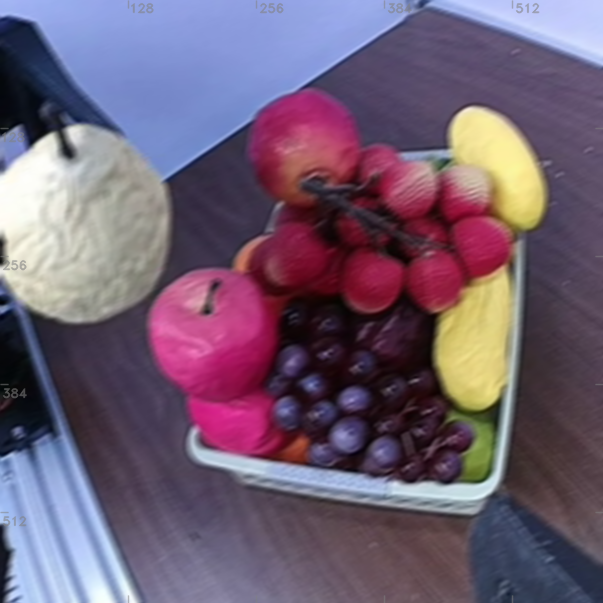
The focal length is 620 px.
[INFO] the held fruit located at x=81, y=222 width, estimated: 0.066 meters
